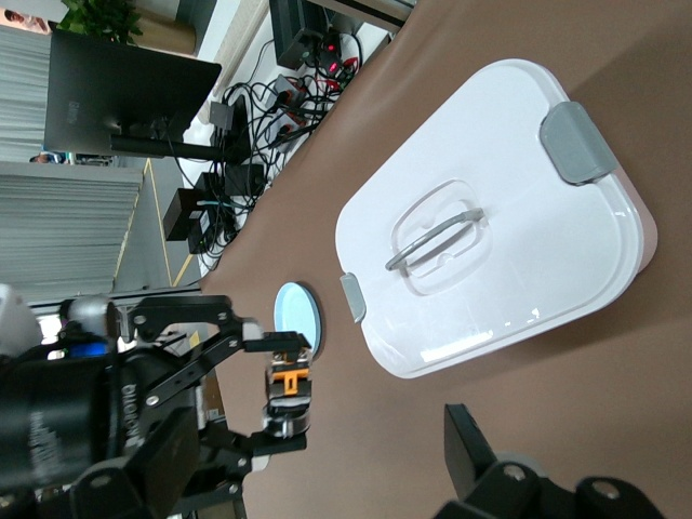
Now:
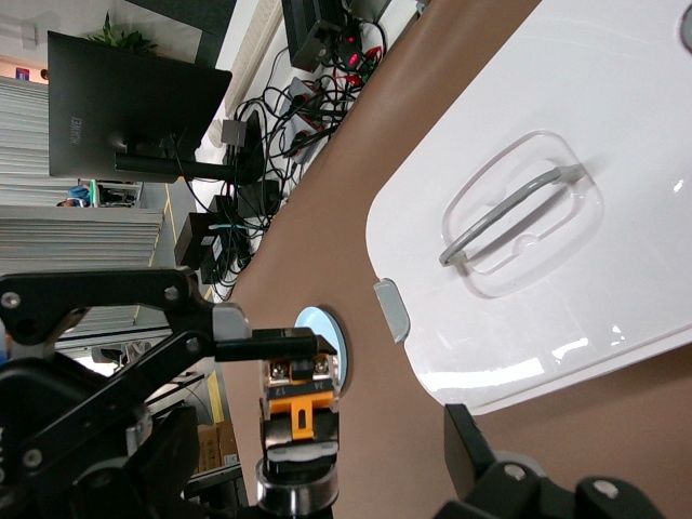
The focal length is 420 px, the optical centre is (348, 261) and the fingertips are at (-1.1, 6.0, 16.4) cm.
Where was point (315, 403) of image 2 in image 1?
[298, 375]
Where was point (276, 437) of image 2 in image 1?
[275, 393]
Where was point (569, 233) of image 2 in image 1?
[472, 255]
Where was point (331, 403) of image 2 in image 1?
[307, 375]
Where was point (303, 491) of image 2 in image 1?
[289, 423]
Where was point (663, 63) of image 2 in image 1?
[530, 153]
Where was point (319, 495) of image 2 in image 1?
[298, 425]
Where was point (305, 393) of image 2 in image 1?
[293, 369]
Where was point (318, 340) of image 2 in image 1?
[301, 340]
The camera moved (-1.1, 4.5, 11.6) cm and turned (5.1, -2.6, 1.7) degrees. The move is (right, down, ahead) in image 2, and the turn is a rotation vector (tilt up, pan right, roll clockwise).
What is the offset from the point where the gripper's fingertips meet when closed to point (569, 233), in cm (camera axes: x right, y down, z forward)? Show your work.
Match in image 1: (472, 255)
Lens distortion: small
Corrected for the turn = (472, 255) rotated by (-5.1, 2.6, -1.7) degrees = (494, 289)
Shift in x = 494 - 569 = -75 px
Pixels from centre = 494 - 348 = 146 px
Depth = (focal length * move right - pixels from centre * move ahead) / shift = (420 * (-1.1) - 146 * 11.6) / (-75) = (-462 - 1693.6) / (-75) = -2155.6 / (-75) = 28.7 cm
Right of the camera = (x - centre x) * depth / focal length = (569 - 348) * 28.7 / 420 = 15.1 cm
Down from the camera = (y - centre y) * depth / focal length = (233 - 261) * 28.7 / 420 = -1.9 cm
From the fingertips = (right, down, depth) - fingertips = (15.1, -1.9, 28.7) - (-1.1, 6.0, 16.4) = (16.2, -7.9, 12.3) cm
Between the fingers? no
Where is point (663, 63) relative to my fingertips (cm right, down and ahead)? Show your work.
Match in image 1: (530, 153)
Lens distortion: small
Corrected for the turn = (530, 153) rotated by (-5.1, 2.6, -1.7) degrees = (547, 185)
Shift in y = 185 - 63 = 122 px
Pixels from centre = 185 - 261 = -76 px
Depth = (focal length * move down - pixels from centre * move ahead) / shift = (420 * 4.5 - (-76) * 11.6) / 122 = (1890 - (-881.6)) / 122 = 2771.6 / 122 = 22.7 cm
Right of the camera ≈ 17.2 cm
Down from the camera ≈ -10.8 cm
From the fingertips = (right, down, depth) - fingertips = (17.2, -10.8, 22.7) - (-1.1, 6.0, 16.4) = (18.3, -16.8, 6.3) cm
Between the fingers? no
